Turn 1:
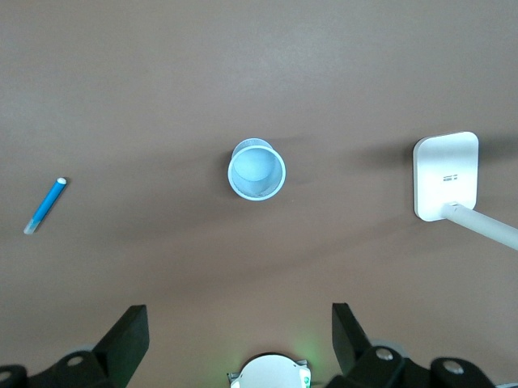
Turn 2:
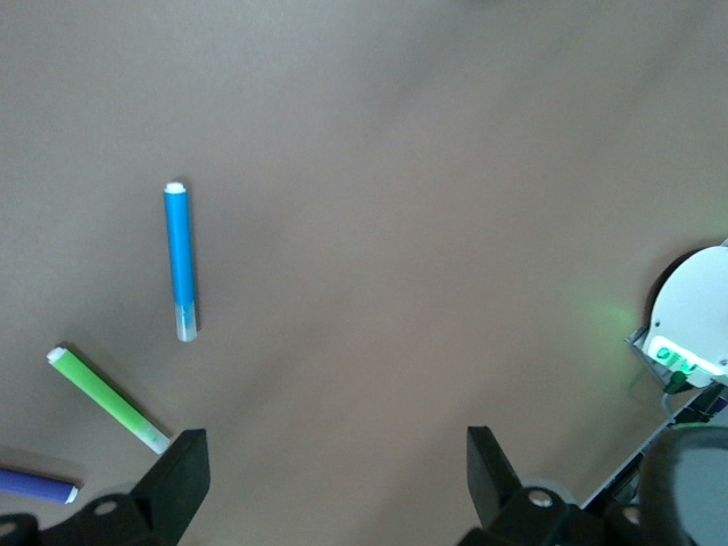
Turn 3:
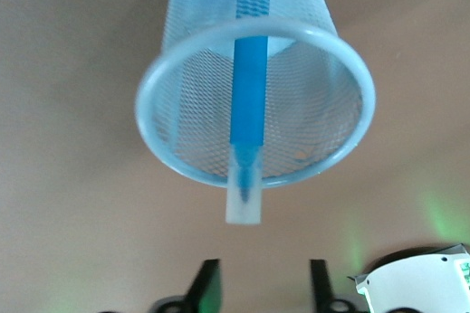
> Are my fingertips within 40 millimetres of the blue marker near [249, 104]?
no
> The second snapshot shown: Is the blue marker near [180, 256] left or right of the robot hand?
Looks like left.
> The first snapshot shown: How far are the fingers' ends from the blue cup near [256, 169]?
About 430 millimetres.
